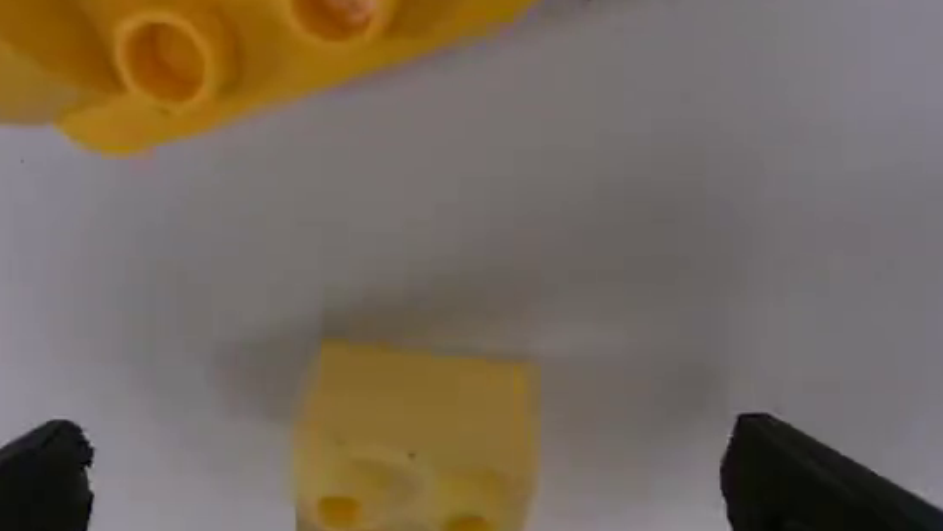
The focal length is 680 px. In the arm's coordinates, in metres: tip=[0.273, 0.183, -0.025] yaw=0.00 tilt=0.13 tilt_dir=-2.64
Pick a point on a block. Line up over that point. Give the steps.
Block: pixel (418, 466)
Spot straight below the gripper: (410, 456)
Offset right in the image ≈ 0.002 m
Offset up in the image ≈ 0.007 m
Image right, in the arm's axes = (cos(yaw), sin(yaw)) = (cos(0.00), sin(0.00)) = (1.000, 0.000)
Image up, in the arm's axes = (-sin(yaw), cos(yaw)) = (0.000, 1.000)
Move = offset right × image right + offset up × image up = 0.002 × (1.000, 0.000) + 0.007 × (0.000, 1.000) = (0.002, 0.007) m
Target = tip + move = (0.273, 0.183) + (0.002, 0.007) = (0.275, 0.190) m
Distance to move = √(0.002² + 0.007²) = 0.007 m
Already lined up (within 0.02 m)? 0.007 < 0.02, so yes
